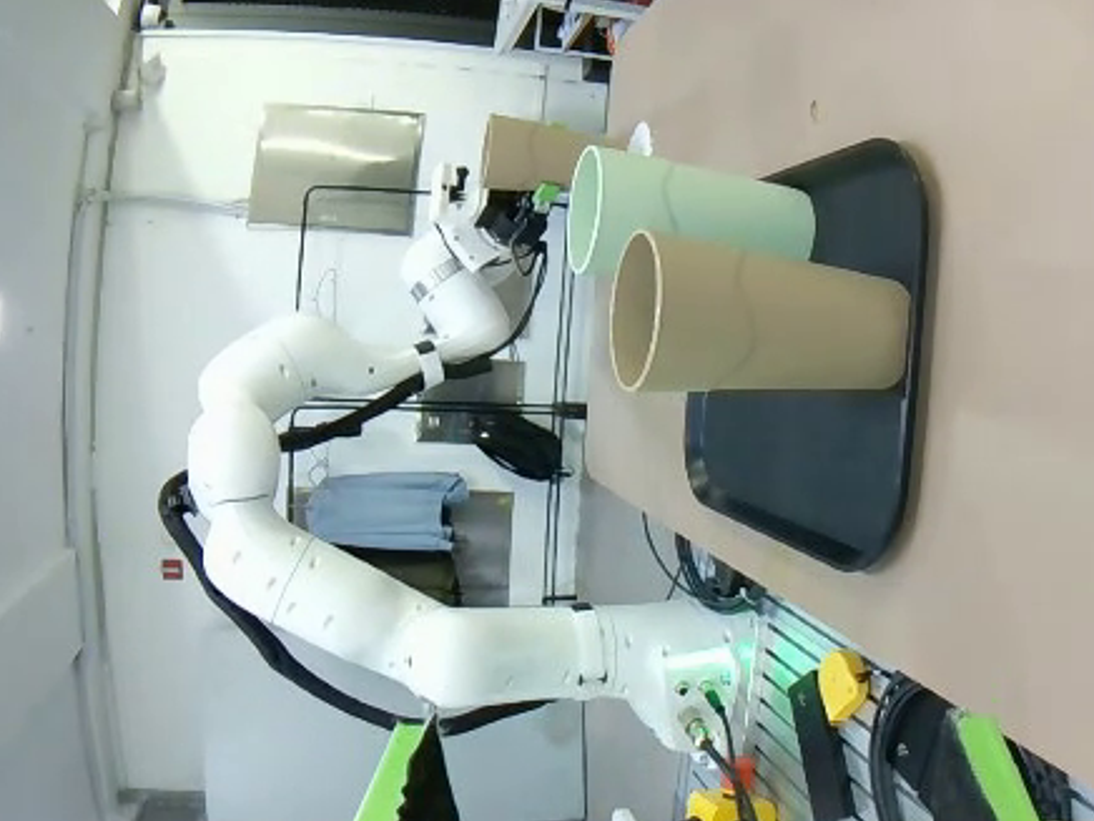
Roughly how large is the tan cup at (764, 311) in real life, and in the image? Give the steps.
Physical size: about 16.8 cm
Opposite edges: (610, 311), (909, 311)
Size in pixels = 909 - 610 = 299 px
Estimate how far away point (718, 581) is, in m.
1.05
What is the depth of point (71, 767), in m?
3.51
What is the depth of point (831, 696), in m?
0.82
